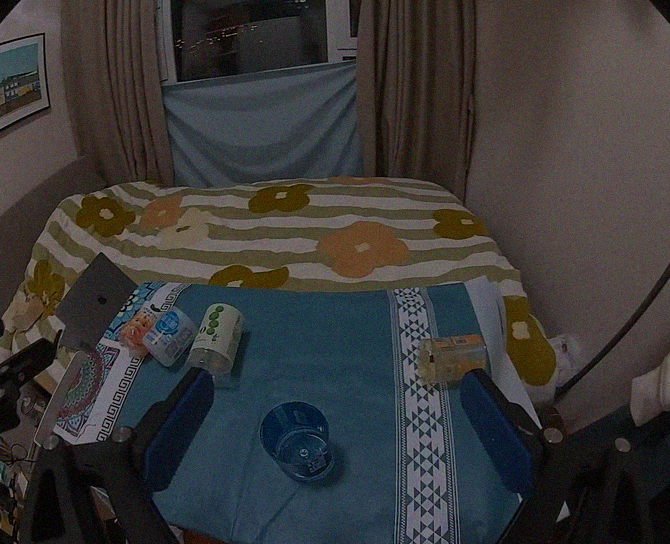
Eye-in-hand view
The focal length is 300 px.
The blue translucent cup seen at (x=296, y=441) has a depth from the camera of 0.295 m.
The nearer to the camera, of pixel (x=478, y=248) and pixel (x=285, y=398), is pixel (x=285, y=398).
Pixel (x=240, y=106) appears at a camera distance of 1.358 m.
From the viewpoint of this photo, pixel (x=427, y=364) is 0.333 m away.
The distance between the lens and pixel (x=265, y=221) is 1.064 m.
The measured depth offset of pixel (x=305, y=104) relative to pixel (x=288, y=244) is 0.422 m.
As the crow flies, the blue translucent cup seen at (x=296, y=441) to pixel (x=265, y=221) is 0.884 m.
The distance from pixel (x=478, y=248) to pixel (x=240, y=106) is 1.360 m.
